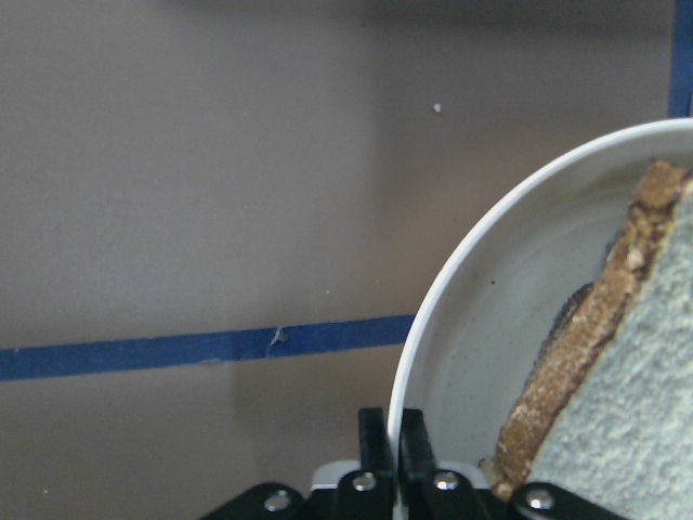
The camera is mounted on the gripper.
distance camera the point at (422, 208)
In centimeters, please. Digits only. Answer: 16.2
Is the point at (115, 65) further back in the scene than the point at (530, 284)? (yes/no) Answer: no
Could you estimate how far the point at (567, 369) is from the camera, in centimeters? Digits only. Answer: 15.2
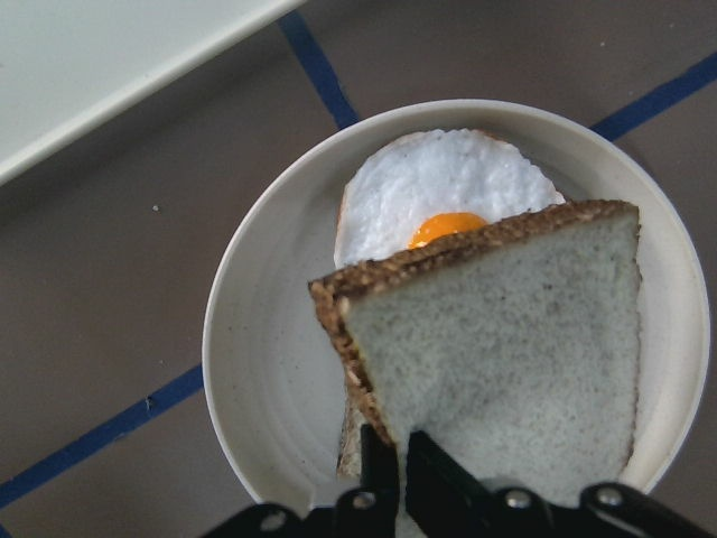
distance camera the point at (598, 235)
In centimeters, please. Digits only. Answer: 15.5
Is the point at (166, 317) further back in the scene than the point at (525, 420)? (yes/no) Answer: yes
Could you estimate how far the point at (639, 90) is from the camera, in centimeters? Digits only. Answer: 21.2
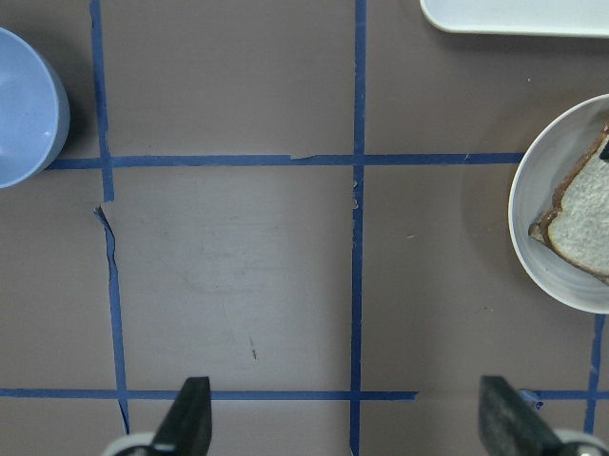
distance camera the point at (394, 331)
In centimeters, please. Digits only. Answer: 44.1
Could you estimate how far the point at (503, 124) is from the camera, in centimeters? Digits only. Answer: 41.0
